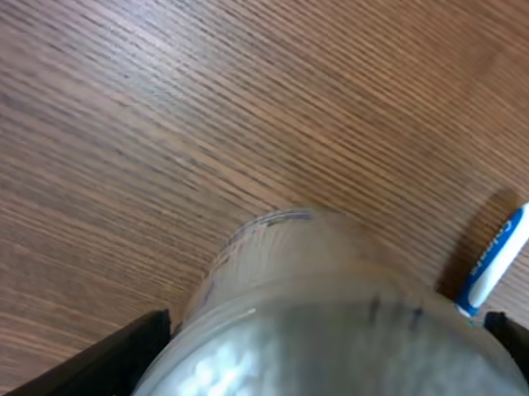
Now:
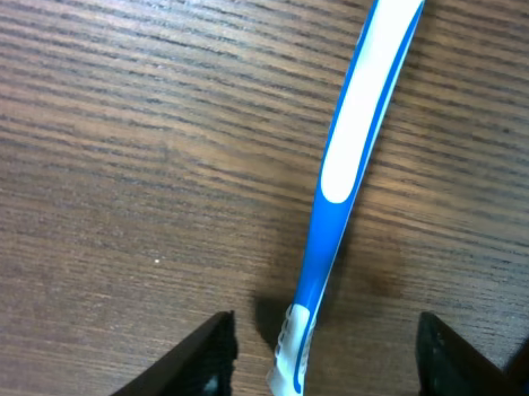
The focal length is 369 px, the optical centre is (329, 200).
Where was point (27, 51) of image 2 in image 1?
[321, 182]
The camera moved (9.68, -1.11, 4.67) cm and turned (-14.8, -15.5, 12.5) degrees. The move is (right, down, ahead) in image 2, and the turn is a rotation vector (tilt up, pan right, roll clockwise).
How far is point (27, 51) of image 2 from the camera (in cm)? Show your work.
Match in image 1: (321, 182)
Lens distortion: small
Corrected for the turn = (321, 182) rotated by (14.8, 15.5, -12.5) degrees = (409, 72)
Shift in x = 409 − 27 = 382 px
Pixels from centre = 409 − 329 = 80 px
Depth = (focal length × move right − pixels from centre × move ahead) ÷ shift = (369 × 9.68 − 80 × 4.67) ÷ 382 = (3571.92 − 373.6) ÷ 382 = 3198.32 ÷ 382 = 8.4 cm
